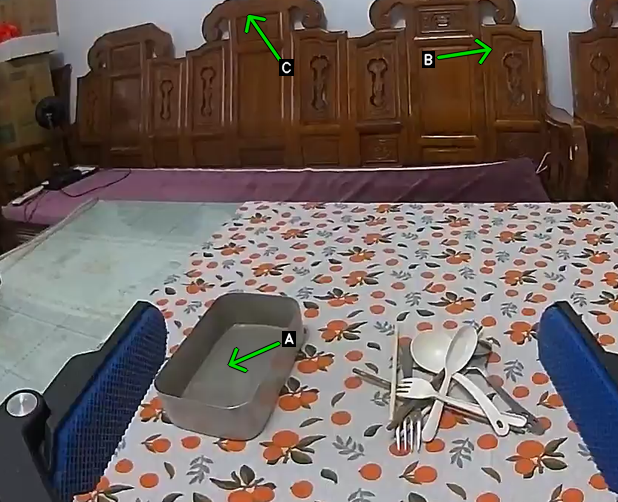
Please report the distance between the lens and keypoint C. 1.6 meters.
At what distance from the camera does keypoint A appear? 0.6 meters.
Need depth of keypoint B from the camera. 1.4 meters.
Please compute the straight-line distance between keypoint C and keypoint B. 0.9 meters.
